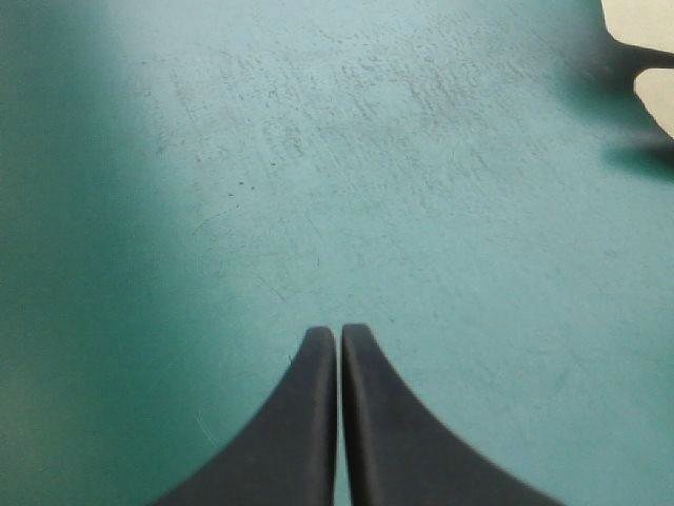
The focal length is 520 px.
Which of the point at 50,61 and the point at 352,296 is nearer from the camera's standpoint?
the point at 352,296

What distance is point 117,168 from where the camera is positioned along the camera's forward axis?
1.306 feet

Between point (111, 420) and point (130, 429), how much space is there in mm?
12

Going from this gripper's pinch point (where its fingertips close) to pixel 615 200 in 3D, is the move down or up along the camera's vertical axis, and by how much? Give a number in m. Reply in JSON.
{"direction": "up", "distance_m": 0.050}

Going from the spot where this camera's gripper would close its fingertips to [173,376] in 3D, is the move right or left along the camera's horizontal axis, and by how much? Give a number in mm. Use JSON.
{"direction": "left", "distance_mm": 89}

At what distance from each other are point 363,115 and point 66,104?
25.5 centimetres

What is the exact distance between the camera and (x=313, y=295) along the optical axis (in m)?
0.318

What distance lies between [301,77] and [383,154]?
0.127 m

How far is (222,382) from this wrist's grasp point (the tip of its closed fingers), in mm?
183

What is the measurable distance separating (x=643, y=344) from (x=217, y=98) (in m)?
0.363

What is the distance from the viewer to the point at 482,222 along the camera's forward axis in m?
0.353

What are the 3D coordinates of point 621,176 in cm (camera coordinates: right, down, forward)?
(20.7, -3.6, 37.8)

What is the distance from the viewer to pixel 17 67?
489 millimetres

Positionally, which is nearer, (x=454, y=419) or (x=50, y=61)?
(x=454, y=419)

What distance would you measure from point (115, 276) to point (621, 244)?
1.064ft

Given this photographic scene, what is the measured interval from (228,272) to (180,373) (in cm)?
7.0

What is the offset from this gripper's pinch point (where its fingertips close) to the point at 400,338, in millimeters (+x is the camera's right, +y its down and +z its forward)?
(37, 32, 178)

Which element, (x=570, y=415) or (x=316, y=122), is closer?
(x=570, y=415)

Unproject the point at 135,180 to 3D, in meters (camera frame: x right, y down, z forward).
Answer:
(-0.147, -0.034, 0.389)

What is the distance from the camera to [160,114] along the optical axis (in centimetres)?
44.1

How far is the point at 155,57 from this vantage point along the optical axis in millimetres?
499

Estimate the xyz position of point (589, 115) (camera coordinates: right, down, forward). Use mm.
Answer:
(207, -90, 425)

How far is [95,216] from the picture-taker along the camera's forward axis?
1.200 ft

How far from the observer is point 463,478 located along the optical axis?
6.2 cm

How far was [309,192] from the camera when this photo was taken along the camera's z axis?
1.233 ft
